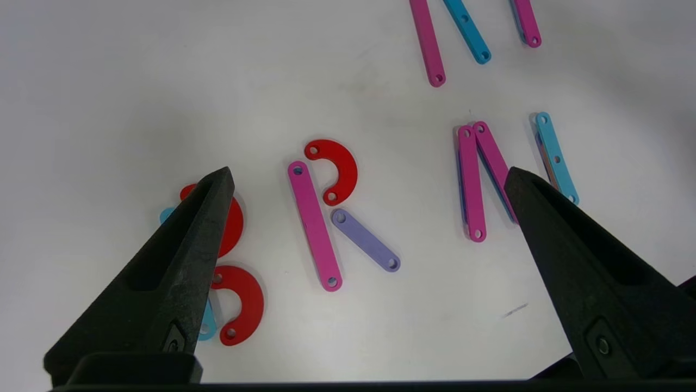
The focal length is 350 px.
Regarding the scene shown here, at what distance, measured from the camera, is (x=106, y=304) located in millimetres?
72

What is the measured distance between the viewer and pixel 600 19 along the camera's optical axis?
480 mm

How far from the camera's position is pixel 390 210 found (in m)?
0.372

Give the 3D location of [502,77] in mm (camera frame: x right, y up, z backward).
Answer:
(193, 142, -428)

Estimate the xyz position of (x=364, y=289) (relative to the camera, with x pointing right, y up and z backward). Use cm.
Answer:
(2.0, -9.7, -35.5)

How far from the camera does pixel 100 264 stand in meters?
0.303

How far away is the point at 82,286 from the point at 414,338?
0.310 meters

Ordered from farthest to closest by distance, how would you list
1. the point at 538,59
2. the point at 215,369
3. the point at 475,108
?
the point at 538,59, the point at 475,108, the point at 215,369

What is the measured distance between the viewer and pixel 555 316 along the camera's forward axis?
401 millimetres

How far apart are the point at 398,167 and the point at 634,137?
0.346 metres

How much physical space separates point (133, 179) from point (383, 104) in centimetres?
25.9

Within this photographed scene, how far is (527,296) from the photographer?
1.301ft

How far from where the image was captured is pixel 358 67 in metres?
0.386

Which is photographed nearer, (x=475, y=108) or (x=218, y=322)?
(x=218, y=322)

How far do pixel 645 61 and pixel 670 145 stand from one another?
12.1cm

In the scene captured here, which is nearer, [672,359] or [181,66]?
[672,359]

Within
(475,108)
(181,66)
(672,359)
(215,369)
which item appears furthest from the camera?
(475,108)

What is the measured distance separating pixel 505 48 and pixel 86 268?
0.508 meters

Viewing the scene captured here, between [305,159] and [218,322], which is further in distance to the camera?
[305,159]

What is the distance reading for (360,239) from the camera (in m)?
0.356

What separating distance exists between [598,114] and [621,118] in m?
0.038

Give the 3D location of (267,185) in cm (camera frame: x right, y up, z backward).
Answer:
(-7.6, 0.7, -34.6)

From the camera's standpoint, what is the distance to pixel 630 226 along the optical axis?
0.444 meters
